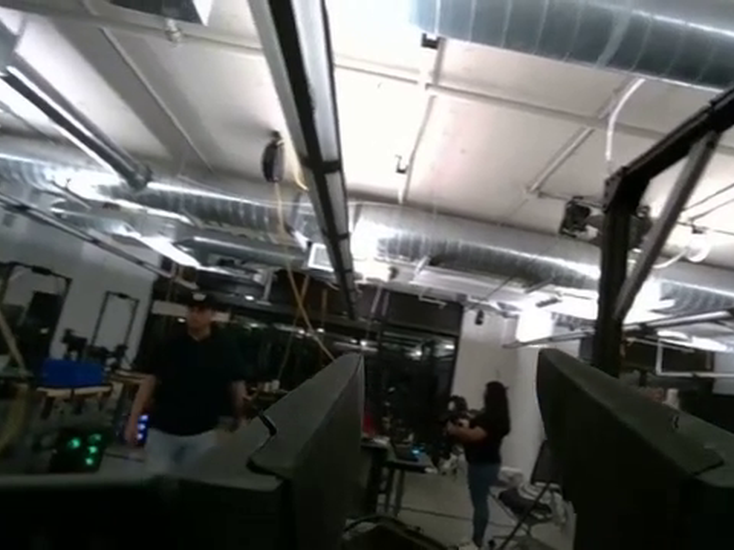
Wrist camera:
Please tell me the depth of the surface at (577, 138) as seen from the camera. Its depth is about 3.27 meters.
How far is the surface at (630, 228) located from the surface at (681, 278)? approx 4.34 meters
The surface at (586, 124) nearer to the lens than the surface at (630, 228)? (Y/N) N
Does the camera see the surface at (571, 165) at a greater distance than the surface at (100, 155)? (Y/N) N
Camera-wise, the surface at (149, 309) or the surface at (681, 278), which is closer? It looks like the surface at (681, 278) is nearer.
